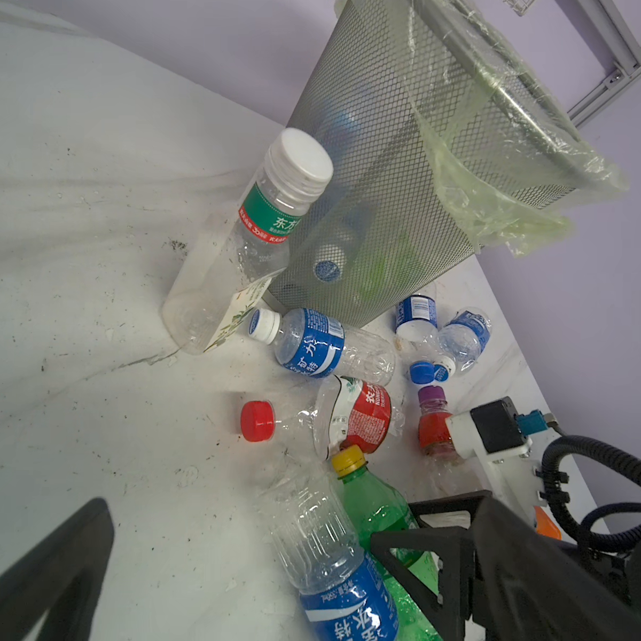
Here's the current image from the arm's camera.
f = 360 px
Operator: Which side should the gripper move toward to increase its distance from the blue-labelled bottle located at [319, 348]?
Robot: Left.
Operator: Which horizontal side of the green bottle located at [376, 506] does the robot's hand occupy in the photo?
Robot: Left.
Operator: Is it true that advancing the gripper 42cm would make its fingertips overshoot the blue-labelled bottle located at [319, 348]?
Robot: Yep.
